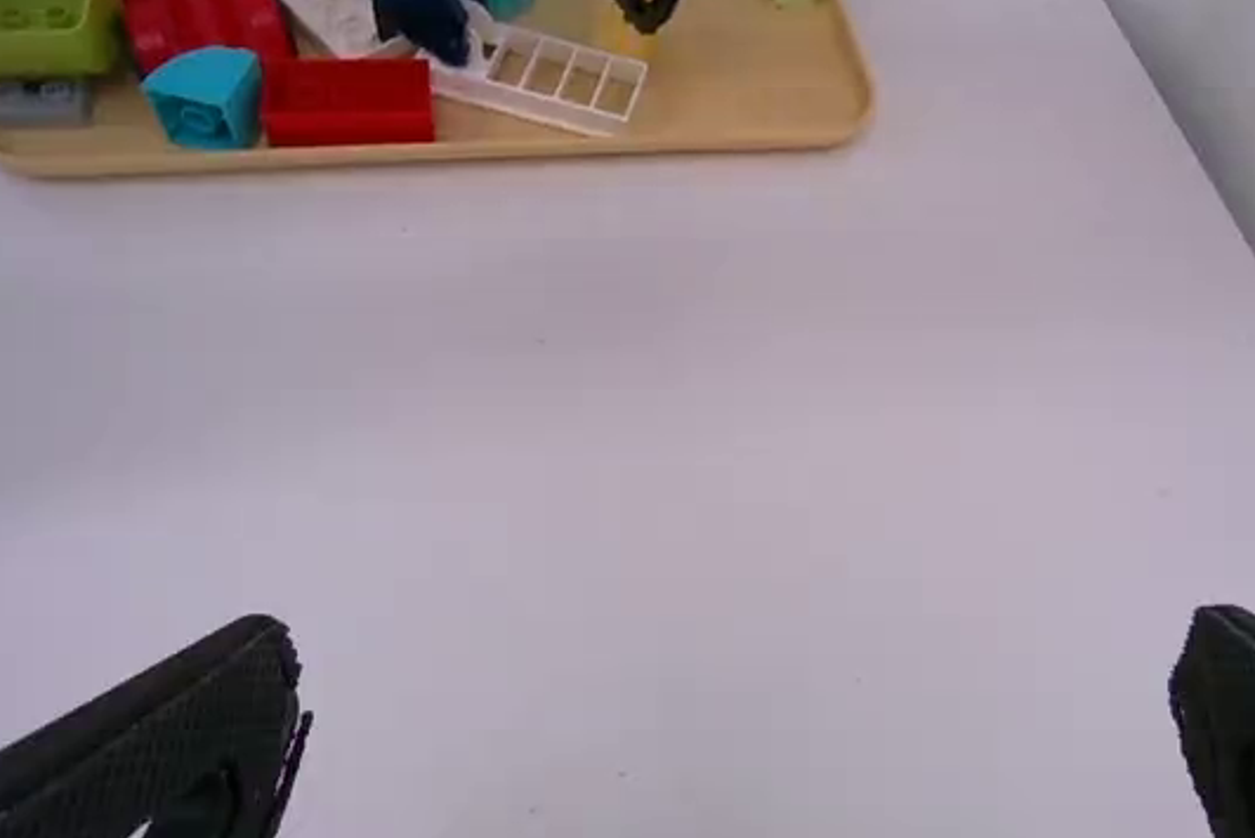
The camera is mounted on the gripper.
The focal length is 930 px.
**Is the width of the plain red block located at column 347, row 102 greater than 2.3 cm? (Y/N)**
Y

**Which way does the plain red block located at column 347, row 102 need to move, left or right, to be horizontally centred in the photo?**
right

